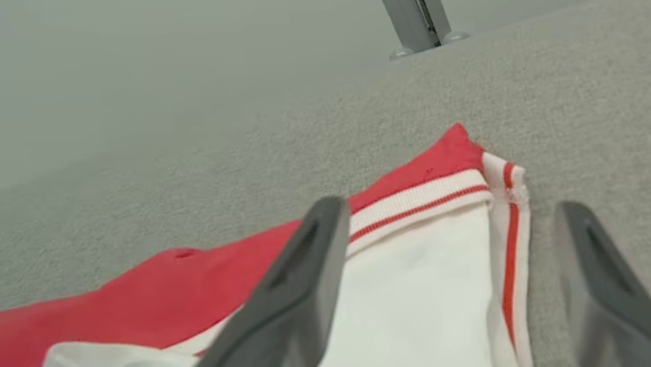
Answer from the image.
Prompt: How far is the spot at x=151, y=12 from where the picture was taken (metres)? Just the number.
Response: 0.708

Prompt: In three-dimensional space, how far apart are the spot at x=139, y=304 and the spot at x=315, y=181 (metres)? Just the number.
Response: 0.093

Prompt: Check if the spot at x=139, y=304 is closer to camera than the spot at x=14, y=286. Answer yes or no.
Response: Yes.

